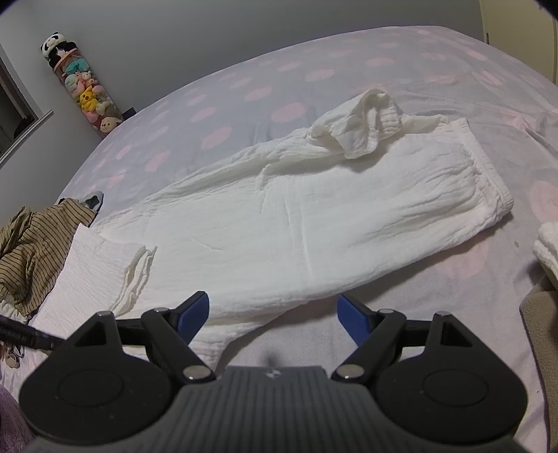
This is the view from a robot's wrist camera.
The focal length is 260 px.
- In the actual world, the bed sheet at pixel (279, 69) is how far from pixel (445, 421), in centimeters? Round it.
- 80 centimeters
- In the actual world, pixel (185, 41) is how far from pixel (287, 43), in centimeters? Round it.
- 75 centimeters
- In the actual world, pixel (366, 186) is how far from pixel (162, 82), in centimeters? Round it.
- 213 centimeters
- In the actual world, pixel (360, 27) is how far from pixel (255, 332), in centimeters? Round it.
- 193 centimeters
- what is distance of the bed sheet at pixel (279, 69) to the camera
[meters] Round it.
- 0.65 meters
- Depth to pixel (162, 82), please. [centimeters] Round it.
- 171 centimeters
